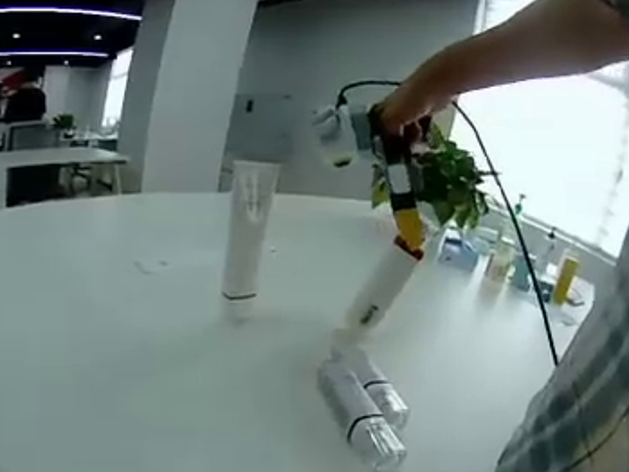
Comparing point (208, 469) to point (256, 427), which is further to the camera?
point (256, 427)

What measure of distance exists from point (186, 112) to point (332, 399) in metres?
2.76

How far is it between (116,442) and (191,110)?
281.5 centimetres

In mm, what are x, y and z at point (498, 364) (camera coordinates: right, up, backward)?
(260, -167, -465)

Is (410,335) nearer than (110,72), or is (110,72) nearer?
(410,335)

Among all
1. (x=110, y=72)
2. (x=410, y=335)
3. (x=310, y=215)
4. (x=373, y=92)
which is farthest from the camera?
(x=110, y=72)

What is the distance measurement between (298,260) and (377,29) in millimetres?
2855

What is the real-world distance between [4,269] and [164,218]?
420 millimetres

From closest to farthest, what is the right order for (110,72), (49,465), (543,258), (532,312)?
(49,465)
(532,312)
(543,258)
(110,72)

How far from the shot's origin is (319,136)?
1.419ft

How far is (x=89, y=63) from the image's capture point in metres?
5.11

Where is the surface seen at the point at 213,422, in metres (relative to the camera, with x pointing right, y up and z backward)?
(-0.080, -0.143, -0.265)

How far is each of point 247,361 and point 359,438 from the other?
144 millimetres

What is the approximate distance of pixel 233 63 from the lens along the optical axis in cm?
277.7

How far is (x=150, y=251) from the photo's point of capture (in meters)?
0.61

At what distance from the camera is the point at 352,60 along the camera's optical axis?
3.01 metres

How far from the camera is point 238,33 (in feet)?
8.86

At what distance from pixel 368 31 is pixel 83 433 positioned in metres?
3.36

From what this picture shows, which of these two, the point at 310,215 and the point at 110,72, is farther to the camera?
the point at 110,72

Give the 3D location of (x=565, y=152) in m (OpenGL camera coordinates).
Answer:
(1.591, 0.638, -2.048)

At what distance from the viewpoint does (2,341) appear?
285 mm

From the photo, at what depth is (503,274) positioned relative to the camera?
84.6 centimetres

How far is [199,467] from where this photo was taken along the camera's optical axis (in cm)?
21.7
